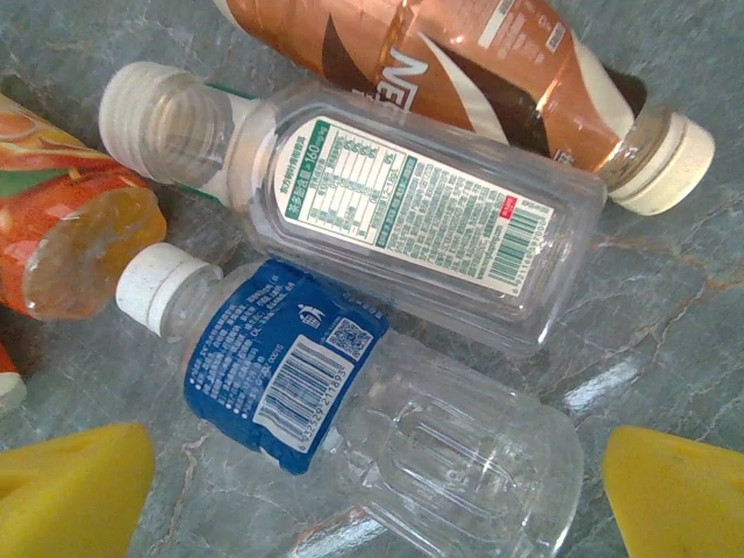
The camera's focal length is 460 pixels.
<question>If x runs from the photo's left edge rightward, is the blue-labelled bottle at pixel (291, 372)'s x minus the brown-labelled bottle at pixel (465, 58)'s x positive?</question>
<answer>No</answer>
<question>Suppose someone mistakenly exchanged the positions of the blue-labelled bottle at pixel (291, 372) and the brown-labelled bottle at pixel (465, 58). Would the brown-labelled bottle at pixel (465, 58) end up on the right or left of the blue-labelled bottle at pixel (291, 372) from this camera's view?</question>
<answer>Left</answer>
